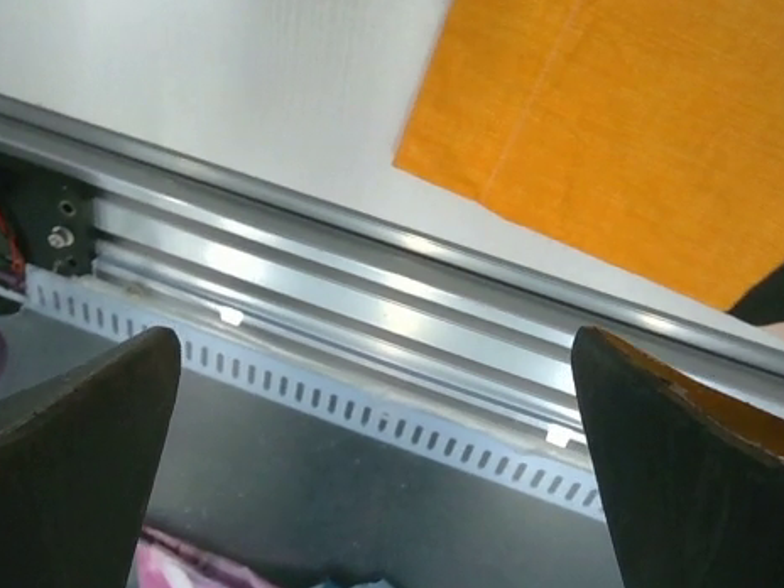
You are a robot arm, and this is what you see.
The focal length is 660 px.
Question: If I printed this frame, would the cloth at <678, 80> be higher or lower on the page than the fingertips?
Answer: Higher.

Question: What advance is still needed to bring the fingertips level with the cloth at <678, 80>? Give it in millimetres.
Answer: 134 millimetres.

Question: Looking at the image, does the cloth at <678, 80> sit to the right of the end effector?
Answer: Yes.

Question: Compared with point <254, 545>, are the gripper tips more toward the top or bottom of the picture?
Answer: Top.

